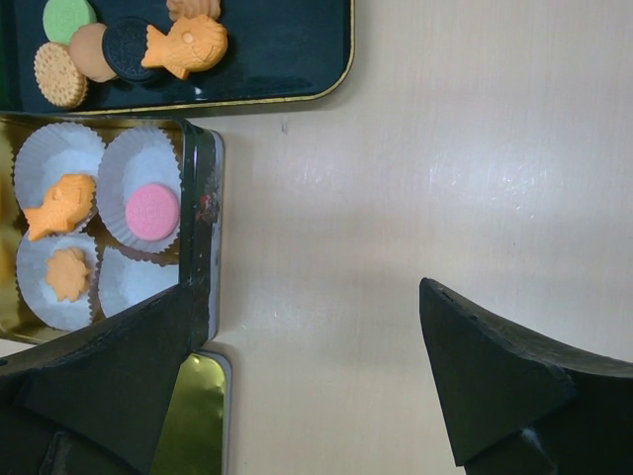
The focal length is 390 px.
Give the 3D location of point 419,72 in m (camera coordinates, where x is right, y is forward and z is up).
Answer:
(0.070, 0.267, 0.115)

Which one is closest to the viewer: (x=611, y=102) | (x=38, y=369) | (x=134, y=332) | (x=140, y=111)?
(x=38, y=369)

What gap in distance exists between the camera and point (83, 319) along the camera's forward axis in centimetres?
31.7

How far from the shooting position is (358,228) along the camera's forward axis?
285 millimetres

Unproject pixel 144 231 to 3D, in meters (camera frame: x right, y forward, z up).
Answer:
(-0.134, 0.301, 0.007)

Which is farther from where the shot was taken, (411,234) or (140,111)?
(140,111)

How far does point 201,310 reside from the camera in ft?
0.930

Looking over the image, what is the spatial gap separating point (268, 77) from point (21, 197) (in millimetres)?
223

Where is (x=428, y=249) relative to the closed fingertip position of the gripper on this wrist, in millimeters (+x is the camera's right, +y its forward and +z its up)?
(83, 126, 12)

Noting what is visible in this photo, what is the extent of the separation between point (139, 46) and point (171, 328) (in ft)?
0.805

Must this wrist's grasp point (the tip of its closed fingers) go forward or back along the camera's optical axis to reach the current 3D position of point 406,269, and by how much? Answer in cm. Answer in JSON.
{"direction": "forward", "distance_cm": 13.1}

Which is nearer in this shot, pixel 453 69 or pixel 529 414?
pixel 529 414

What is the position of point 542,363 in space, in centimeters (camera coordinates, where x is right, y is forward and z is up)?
(4.1, 7.1, -2.3)

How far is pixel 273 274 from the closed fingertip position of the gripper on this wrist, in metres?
0.155

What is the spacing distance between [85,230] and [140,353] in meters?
0.241

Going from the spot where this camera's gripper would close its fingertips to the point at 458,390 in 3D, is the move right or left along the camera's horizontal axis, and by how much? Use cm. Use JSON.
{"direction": "right", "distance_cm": 4.4}

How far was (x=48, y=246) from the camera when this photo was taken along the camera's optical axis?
32.0cm

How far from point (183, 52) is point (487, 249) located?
0.832 ft

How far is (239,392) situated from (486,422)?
260 millimetres

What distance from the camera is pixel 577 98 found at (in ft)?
0.816

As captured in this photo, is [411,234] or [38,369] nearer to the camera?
[38,369]

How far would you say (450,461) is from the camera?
0.934 ft

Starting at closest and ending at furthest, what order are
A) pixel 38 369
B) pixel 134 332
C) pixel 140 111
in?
pixel 38 369, pixel 134 332, pixel 140 111

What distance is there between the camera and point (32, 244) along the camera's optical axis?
0.320 metres

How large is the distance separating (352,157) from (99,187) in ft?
0.622

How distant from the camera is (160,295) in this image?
0.125m

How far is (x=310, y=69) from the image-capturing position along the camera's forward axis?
0.280 m
